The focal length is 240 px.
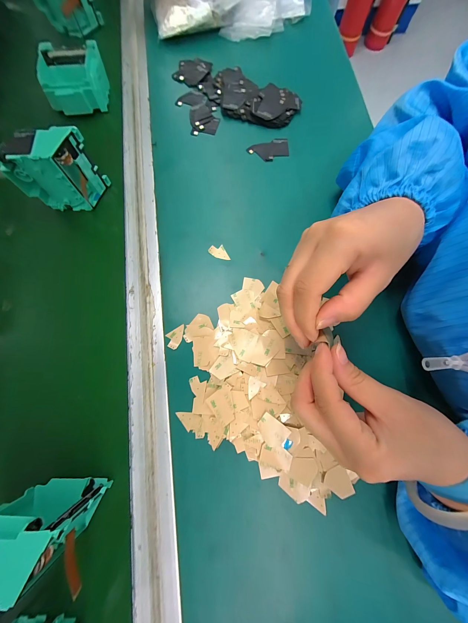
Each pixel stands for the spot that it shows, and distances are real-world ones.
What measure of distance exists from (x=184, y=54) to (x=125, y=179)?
0.224 m

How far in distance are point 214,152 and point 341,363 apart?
11.90 inches

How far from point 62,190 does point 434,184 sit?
1.161 ft

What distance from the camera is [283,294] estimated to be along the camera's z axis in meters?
0.167

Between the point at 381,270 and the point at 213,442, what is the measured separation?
0.646ft

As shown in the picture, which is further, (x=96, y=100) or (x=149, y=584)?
(x=96, y=100)

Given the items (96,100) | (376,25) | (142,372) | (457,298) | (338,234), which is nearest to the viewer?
(338,234)

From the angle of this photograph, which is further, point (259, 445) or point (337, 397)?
point (259, 445)

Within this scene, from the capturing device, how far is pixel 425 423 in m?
0.151

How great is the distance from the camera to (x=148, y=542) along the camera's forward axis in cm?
20.3

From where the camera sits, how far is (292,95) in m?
0.324

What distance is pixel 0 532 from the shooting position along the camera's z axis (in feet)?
0.488

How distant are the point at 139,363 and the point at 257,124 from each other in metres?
0.341

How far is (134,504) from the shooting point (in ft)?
0.695

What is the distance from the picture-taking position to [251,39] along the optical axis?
0.349 metres

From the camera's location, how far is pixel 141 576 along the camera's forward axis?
7.75 inches

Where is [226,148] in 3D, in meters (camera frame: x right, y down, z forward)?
(-0.010, -0.214, 0.309)

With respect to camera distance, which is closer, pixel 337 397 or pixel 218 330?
pixel 337 397

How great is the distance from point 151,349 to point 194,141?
0.276m

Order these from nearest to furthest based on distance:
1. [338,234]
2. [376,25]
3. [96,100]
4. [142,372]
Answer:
[338,234] < [142,372] < [96,100] < [376,25]

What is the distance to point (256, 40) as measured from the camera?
1.146ft

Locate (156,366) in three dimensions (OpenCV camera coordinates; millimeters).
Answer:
(-79, 56, 240)

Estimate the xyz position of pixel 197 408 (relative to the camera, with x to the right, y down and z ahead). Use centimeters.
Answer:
(-3.5, 9.4, 22.7)
